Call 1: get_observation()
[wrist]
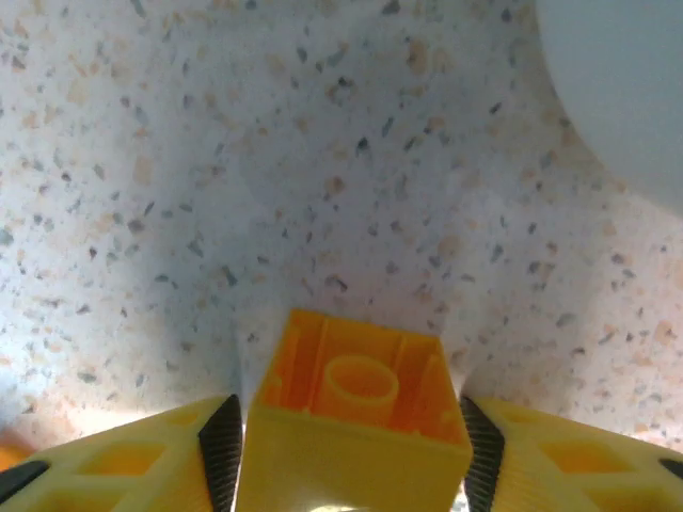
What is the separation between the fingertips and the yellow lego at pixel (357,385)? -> The yellow lego at pixel (357,385) is 2.1 centimeters away.
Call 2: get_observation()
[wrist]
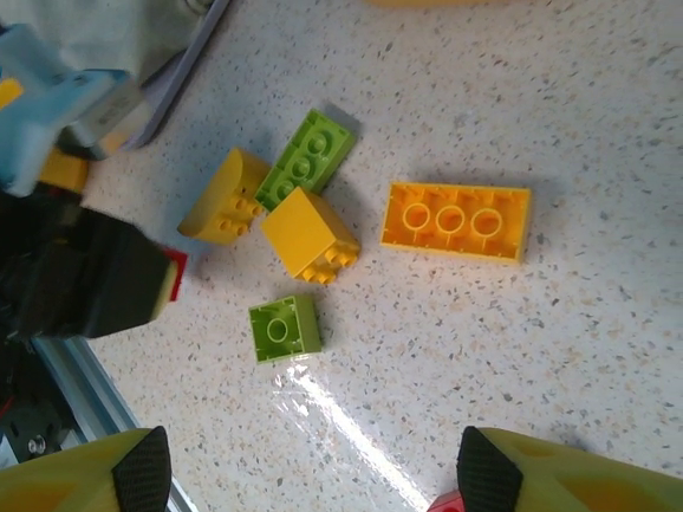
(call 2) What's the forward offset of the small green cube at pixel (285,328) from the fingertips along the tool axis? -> Looks like 15.1 centimeters.
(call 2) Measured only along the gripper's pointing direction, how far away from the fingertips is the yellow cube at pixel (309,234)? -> 15.4 centimeters more.
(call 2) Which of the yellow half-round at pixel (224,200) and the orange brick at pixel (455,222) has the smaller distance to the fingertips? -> Should be the orange brick.
